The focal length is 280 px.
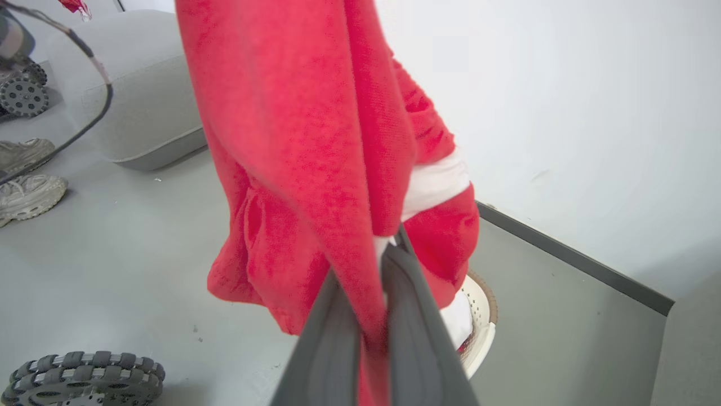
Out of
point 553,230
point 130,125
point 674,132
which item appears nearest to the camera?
point 674,132

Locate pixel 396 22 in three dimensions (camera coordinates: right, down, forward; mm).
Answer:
(82, -406, 632)

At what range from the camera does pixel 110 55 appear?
0.658 m

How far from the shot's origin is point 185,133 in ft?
2.574

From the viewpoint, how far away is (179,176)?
30.15 inches

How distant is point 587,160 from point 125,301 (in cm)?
85.5

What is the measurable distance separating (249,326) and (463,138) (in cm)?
58.2

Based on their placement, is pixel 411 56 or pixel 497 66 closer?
pixel 497 66

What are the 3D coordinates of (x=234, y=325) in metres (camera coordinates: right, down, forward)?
(-0.211, 0.210, 0.461)

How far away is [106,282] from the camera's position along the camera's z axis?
523mm

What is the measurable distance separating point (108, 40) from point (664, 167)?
1.199 m

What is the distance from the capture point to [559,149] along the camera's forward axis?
49.6cm

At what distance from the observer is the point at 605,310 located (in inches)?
19.53

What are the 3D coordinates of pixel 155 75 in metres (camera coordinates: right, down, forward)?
(-0.515, -0.312, 0.681)

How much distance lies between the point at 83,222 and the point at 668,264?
3.966 feet

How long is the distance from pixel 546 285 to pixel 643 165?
26.2 centimetres

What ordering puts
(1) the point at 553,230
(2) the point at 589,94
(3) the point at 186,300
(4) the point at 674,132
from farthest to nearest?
(1) the point at 553,230
(3) the point at 186,300
(2) the point at 589,94
(4) the point at 674,132

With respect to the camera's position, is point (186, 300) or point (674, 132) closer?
point (674, 132)

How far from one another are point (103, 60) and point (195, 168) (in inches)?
12.93

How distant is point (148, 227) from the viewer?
2.069 feet

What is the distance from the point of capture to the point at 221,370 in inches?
16.29

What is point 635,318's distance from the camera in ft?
1.580

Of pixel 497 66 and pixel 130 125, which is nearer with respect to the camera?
pixel 497 66
